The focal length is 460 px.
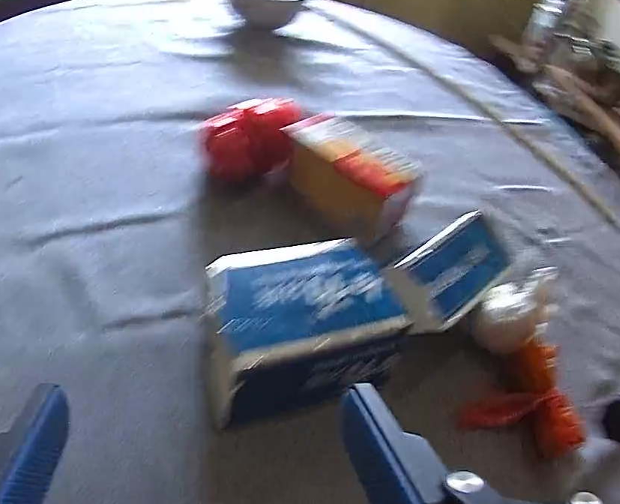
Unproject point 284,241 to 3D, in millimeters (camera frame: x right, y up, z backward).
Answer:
(-16, 7, -283)

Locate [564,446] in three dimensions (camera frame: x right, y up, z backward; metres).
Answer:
(0.149, -0.102, -0.213)

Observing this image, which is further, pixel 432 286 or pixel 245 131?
pixel 245 131

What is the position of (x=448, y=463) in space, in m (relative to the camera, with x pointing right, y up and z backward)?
(0.076, -0.105, -0.212)

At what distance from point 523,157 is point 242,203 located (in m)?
0.35

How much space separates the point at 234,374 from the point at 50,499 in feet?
0.31

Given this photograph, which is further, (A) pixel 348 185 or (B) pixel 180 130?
(B) pixel 180 130

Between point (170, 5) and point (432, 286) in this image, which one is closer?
point (432, 286)

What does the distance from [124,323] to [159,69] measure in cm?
28.6

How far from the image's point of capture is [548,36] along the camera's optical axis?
95.8 cm

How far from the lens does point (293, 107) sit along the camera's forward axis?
12.28 inches

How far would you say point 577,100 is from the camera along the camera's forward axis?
89.0 centimetres

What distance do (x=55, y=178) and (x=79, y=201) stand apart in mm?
30

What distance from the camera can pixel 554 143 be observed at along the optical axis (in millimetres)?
539

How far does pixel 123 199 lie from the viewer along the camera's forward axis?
27.1 centimetres

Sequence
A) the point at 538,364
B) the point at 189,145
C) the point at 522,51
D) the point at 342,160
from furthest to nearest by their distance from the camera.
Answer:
1. the point at 522,51
2. the point at 189,145
3. the point at 342,160
4. the point at 538,364

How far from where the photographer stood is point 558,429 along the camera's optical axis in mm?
216

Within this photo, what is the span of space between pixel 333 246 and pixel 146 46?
13.42 inches

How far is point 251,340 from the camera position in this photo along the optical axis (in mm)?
183

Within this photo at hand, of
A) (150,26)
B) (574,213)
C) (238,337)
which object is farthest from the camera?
(150,26)

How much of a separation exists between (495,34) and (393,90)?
53.54 inches

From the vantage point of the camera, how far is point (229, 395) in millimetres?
181

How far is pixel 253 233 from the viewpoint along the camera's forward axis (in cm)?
28.0
